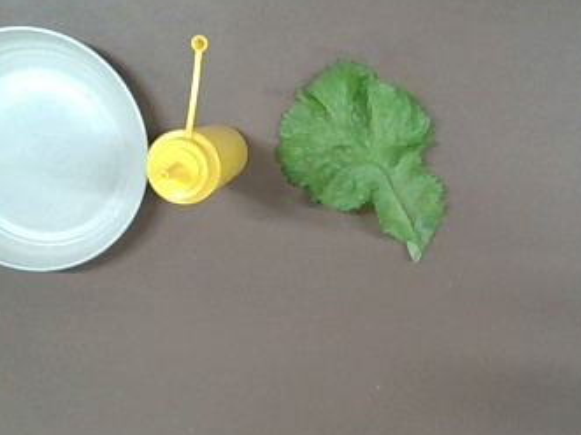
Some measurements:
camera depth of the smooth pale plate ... 56.6 cm
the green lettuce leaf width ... 14.3 cm
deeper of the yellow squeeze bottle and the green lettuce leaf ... The green lettuce leaf
